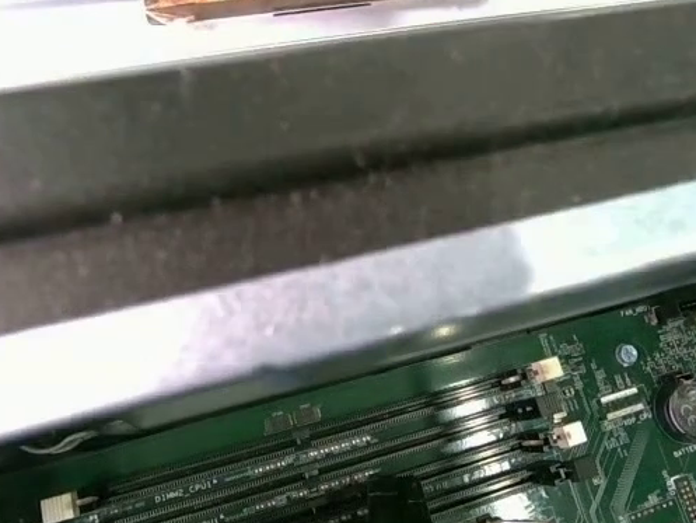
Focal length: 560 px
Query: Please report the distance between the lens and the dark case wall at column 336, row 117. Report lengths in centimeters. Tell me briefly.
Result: The dark case wall at column 336, row 117 appears at a camera distance of 3.4 cm.
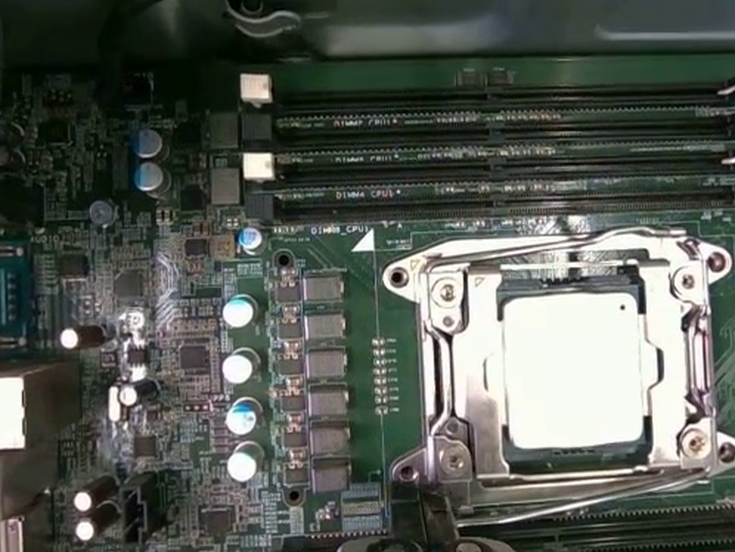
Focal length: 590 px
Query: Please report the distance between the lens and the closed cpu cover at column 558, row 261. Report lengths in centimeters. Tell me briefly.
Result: The closed cpu cover at column 558, row 261 appears at a camera distance of 16.4 cm.
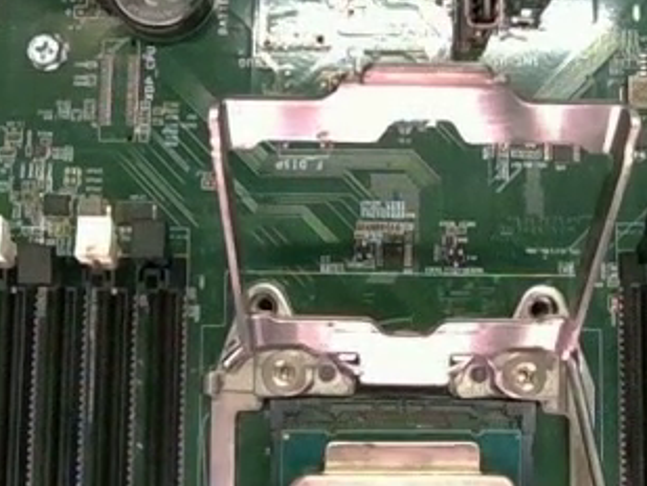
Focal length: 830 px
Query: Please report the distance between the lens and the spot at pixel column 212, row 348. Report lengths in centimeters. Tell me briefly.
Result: The spot at pixel column 212, row 348 appears at a camera distance of 16.8 cm.
